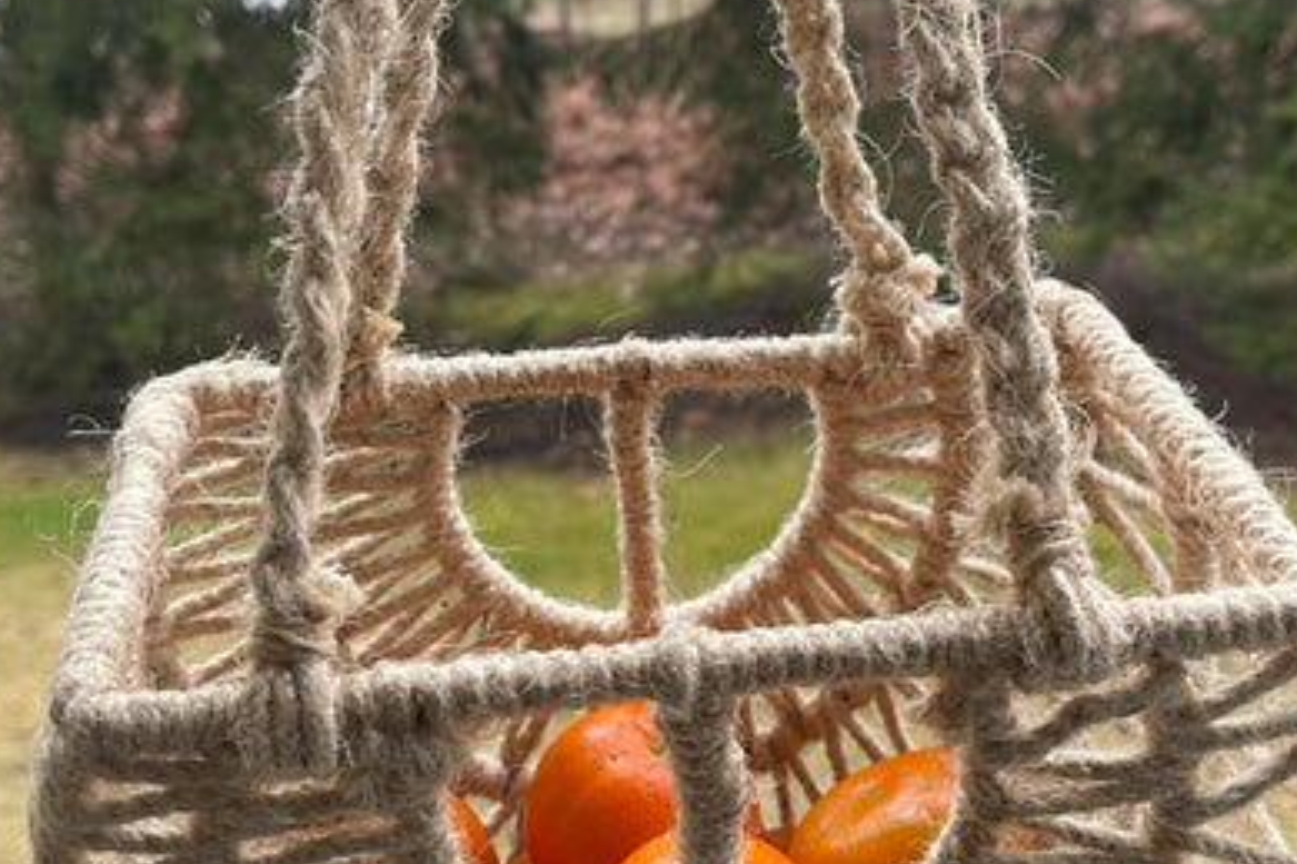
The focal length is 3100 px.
(1) How long does the basket rim measure from end to end? Reply in plain English.
Solution: Roughly 27.9 centimeters.
(2) What distance is the basket rim from the camera at? Reply in plain English.
Solution: The basket rim sits about 69.8 centimeters away.
